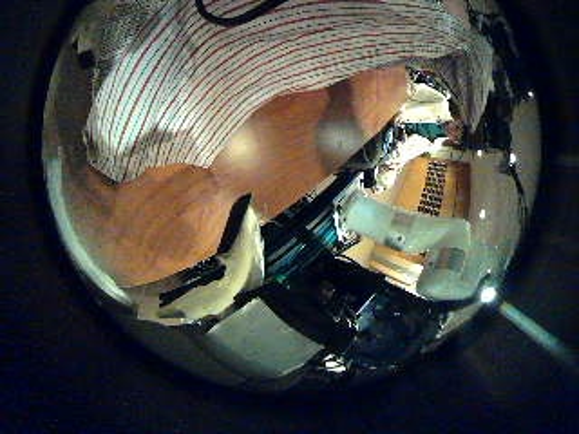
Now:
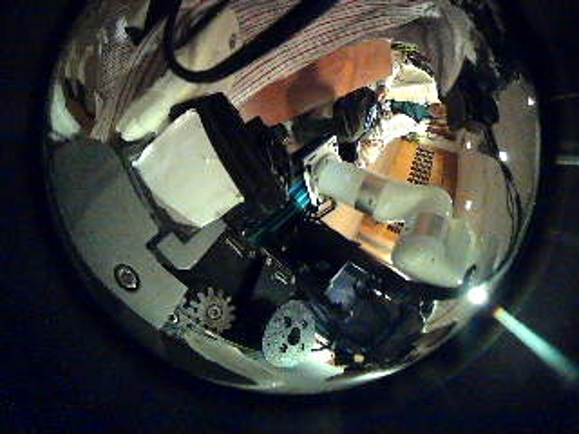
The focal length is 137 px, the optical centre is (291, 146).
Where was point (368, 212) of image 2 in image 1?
[397, 249]
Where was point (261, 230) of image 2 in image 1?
[291, 270]
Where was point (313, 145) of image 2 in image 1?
[342, 184]
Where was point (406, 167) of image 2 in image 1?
[420, 183]
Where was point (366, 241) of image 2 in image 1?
[381, 262]
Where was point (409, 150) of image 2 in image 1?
[422, 165]
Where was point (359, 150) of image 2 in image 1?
[376, 175]
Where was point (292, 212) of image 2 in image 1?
[320, 250]
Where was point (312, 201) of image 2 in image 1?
[338, 238]
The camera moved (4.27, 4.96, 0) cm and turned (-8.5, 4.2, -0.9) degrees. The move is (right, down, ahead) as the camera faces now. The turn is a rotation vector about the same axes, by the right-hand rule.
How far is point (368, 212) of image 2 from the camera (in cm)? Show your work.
Match in image 1: (397, 249)
Lens distortion: too large to triangulate
Depth by eye ≈ 23.6 cm
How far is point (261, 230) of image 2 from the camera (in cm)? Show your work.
Match in image 1: (291, 270)
Lens distortion: too large to triangulate
Depth by eye ≈ 27.5 cm
